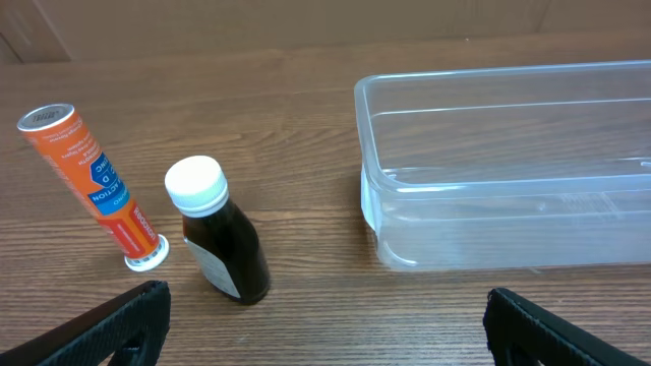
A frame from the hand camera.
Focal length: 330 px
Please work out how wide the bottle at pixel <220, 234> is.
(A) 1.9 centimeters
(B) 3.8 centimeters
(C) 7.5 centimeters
B
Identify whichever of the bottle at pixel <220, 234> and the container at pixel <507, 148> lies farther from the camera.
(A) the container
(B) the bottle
A
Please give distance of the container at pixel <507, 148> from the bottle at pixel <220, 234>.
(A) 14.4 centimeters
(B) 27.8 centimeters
B
